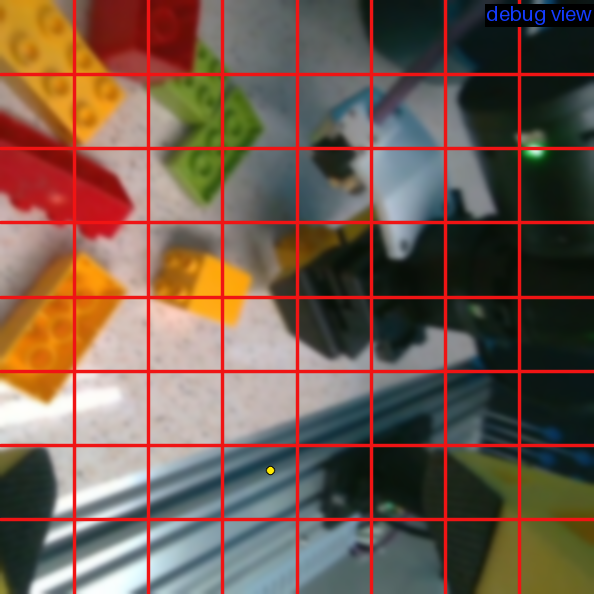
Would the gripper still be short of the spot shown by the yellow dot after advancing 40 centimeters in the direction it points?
No.
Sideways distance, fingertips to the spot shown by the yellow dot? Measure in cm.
Right: 2.5 centimeters.
